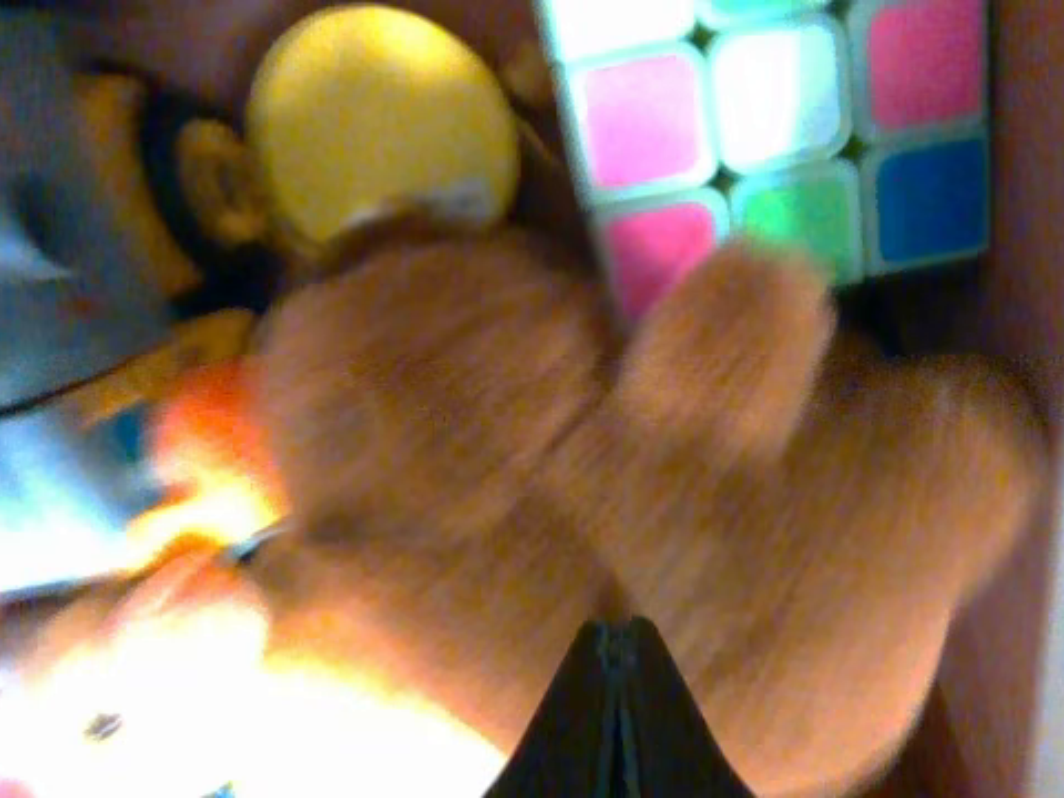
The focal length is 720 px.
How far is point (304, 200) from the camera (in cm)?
13.9
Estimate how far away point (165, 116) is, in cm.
12.2
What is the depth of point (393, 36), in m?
0.13
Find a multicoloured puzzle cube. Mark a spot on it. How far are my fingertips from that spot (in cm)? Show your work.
Where the fingertips would meet: pixel (617, 654), depth: about 9.5 cm
Multicoloured puzzle cube: pixel (779, 118), depth: about 9.5 cm
Ahead = object depth - fingertip depth = 9.5 - 9.5 = 0.0 cm
Right of the fingertips: about 2.1 cm
Down from the fingertips: about -7.1 cm
Distance = sqrt(ahead^2 + right^2 + down^2) = sqrt(0.0^2 + 2.1^2 + (-7.1)^2) = 7.4 cm
